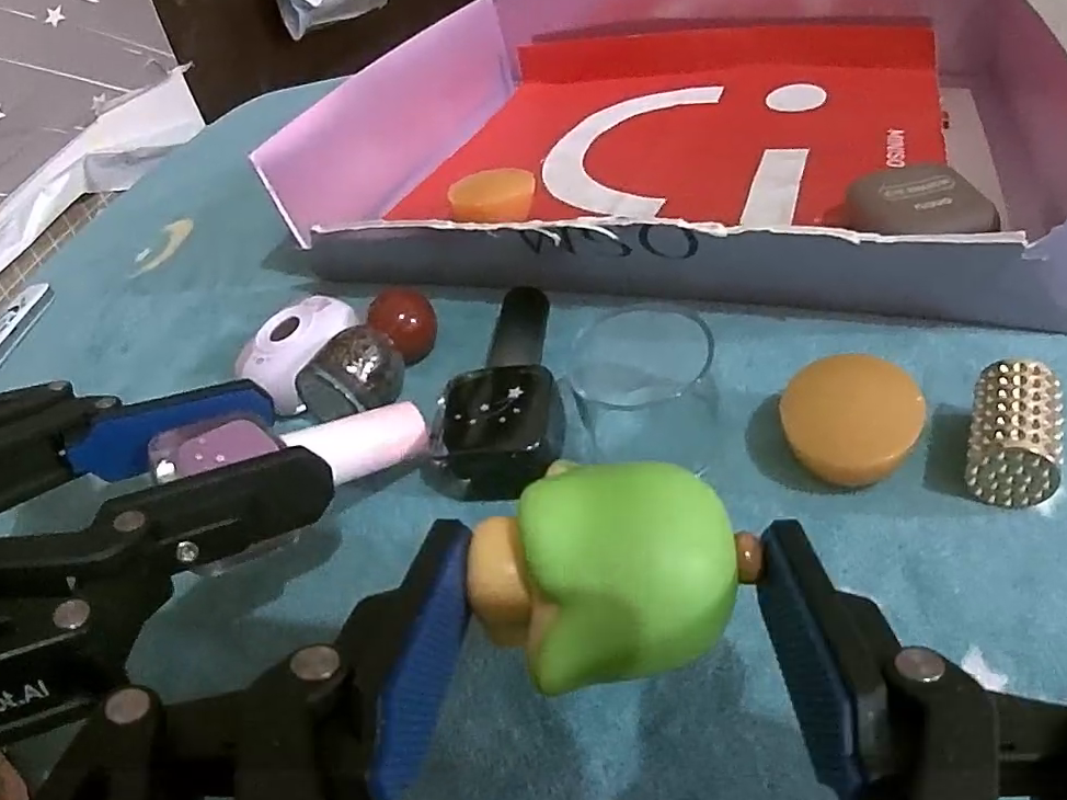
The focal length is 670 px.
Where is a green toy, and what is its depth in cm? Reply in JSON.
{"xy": [615, 571], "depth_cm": 9.6}
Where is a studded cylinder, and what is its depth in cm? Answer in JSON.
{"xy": [1010, 457], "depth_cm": 13.5}
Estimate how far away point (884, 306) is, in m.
0.20
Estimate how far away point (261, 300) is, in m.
0.29
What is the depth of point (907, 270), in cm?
17.8
